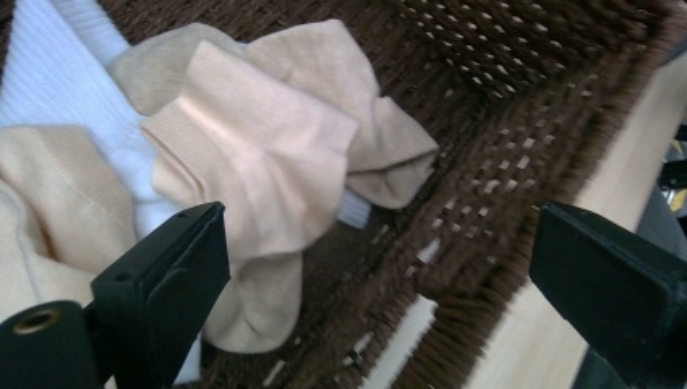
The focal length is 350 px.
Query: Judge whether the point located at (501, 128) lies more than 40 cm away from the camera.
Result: no
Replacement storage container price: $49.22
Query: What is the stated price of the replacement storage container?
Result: $49.22
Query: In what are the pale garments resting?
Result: A brown woven basket
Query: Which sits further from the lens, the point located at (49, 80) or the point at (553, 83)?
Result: the point at (553, 83)
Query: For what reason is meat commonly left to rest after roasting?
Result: Resting allows the meat to retain more of its juices when it is sliced.
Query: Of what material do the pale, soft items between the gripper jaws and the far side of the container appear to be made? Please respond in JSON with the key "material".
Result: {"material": "fabric"}
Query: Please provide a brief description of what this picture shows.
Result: The picture shows beige, pinkish and white sock-like garments lying in a dark brown woven basket, with the black jaws of a gripper at the lower edge.
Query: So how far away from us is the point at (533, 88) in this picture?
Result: about 20.0 cm
